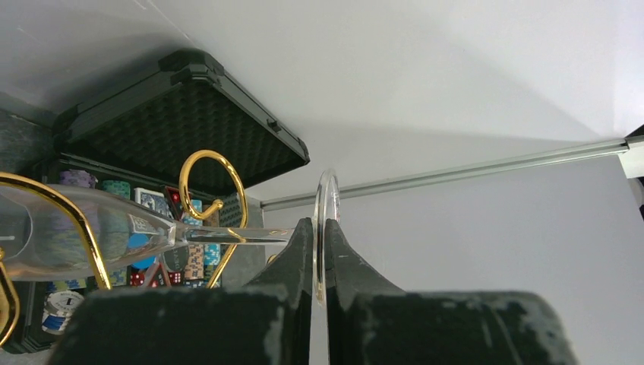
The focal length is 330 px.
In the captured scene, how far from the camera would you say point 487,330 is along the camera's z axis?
31mm

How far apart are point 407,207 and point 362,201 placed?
0.13 m

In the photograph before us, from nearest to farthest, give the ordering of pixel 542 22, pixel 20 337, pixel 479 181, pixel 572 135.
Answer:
pixel 20 337 → pixel 542 22 → pixel 572 135 → pixel 479 181

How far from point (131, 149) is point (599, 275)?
96.1cm

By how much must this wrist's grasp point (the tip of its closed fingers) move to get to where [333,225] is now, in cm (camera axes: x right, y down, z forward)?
(0.4, -0.2, -1.9)

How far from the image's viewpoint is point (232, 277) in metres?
0.76

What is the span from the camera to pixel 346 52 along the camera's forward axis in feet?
1.33

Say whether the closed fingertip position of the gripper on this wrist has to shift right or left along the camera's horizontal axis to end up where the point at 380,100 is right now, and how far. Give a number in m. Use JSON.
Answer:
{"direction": "right", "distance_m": 0.087}

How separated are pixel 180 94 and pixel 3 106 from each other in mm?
220

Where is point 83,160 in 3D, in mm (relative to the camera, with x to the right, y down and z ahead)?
(-299, -28, 399)

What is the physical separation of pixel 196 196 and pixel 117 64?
26.7cm

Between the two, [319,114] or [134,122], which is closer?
[134,122]

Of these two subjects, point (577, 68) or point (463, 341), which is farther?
point (577, 68)

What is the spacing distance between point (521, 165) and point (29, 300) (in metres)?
0.96

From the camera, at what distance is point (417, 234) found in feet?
2.87

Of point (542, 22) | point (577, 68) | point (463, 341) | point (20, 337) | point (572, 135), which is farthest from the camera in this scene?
point (572, 135)

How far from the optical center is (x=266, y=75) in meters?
0.43

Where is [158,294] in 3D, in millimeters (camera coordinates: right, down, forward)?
(-17, 11, 33)

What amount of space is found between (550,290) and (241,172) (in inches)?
29.27

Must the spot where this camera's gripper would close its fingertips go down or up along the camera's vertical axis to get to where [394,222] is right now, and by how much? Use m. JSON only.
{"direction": "down", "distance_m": 0.087}

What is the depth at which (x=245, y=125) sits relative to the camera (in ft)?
1.53

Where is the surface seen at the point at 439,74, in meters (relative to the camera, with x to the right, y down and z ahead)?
(0.161, -0.156, 0.470)

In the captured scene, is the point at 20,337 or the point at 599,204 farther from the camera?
the point at 599,204

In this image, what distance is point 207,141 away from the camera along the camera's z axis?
487 millimetres

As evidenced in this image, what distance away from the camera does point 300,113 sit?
53.2 cm

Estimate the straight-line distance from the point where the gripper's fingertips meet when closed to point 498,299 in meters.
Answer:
0.12

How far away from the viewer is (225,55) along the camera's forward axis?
383mm
